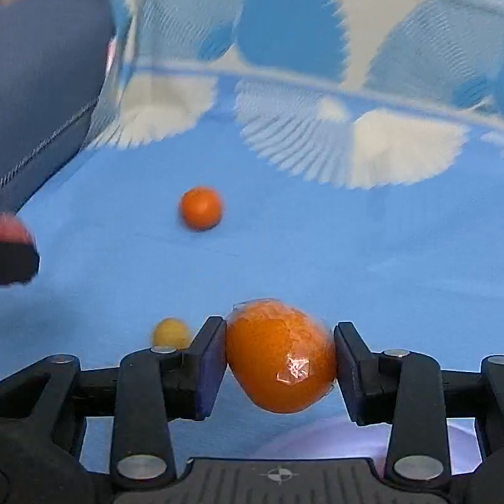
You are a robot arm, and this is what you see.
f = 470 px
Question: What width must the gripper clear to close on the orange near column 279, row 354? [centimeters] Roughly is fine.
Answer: 3 cm or so.

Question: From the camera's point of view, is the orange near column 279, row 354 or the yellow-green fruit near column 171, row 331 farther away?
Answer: The yellow-green fruit sits farther back.

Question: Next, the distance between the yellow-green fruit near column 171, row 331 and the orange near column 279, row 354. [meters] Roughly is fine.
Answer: Straight line: 0.20 m.

